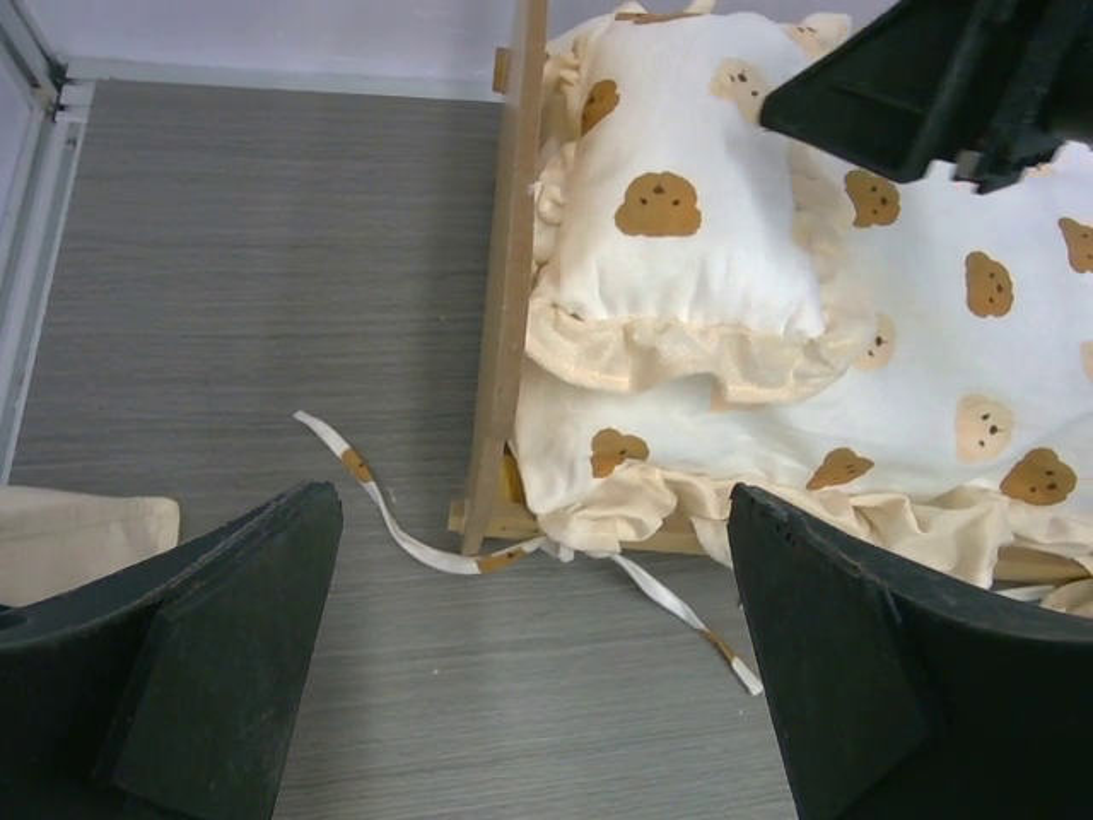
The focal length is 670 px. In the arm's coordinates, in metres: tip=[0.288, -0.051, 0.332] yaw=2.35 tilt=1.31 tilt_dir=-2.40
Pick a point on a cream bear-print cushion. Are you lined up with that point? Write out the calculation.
Cream bear-print cushion: at (677, 274)
Where the gripper would land if lowered vertically: (465, 642)
Offset right in the image ≈ 0.083 m
Offset up in the image ≈ 0.148 m
Image right, in the arm's axes = (cos(yaw), sin(yaw)) = (cos(2.35), sin(2.35)) = (-0.703, 0.711)
Image up, in the arm's axes = (-sin(yaw), cos(yaw)) = (-0.711, -0.703)
Move = offset right × image right + offset up × image up = 0.083 × (-0.703, 0.711) + 0.148 × (-0.711, -0.703) = (-0.164, -0.045) m
Goal = tip + move = (0.288, -0.051) + (-0.164, -0.045) = (0.124, -0.096) m
Distance to move = √((-0.164)² + (-0.045)²) = 0.170 m
Lined up (within 0.02 m)? 0.170 ≥ 0.02, so no
